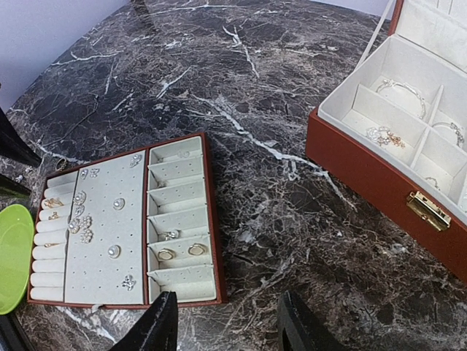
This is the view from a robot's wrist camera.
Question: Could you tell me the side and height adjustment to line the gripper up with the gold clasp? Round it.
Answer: right by 5 inches and up by 0 inches

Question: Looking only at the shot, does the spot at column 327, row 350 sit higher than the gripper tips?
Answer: no

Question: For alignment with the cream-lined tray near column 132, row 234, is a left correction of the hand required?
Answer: yes

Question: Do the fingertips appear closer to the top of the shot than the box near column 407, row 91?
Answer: no

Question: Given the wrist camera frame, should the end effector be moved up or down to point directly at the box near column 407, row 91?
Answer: up

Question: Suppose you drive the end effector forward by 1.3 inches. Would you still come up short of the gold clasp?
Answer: yes

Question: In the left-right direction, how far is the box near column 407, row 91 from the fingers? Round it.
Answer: right by 9 inches

